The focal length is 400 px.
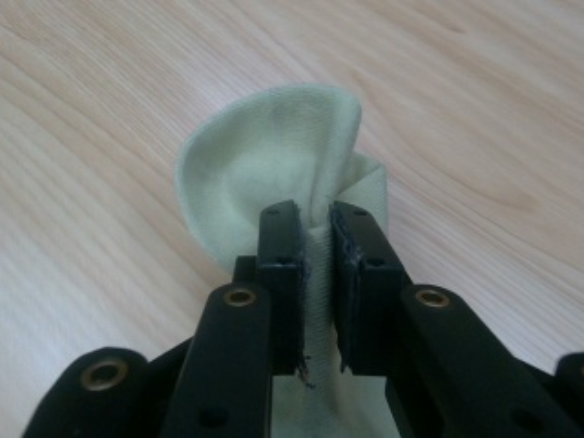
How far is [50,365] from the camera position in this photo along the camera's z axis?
137 millimetres

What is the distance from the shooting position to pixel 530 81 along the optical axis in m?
0.19

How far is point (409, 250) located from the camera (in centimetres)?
16.0

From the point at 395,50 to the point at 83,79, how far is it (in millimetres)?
147

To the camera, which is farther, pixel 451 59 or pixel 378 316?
pixel 451 59

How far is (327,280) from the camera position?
92mm

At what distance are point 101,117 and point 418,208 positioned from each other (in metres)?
0.14

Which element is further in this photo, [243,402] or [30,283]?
[30,283]

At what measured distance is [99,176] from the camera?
0.16 m

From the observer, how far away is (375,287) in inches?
3.00

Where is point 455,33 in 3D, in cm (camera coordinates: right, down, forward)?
(8.0, -9.1, 19.8)

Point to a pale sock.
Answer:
(280, 172)

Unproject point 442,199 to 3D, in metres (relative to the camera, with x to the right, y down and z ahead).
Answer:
(0.062, -0.008, 0.168)

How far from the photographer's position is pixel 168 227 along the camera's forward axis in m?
0.16

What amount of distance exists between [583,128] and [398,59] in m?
0.09

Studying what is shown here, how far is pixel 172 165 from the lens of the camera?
0.544 ft

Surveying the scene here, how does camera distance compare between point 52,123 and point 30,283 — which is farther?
point 52,123
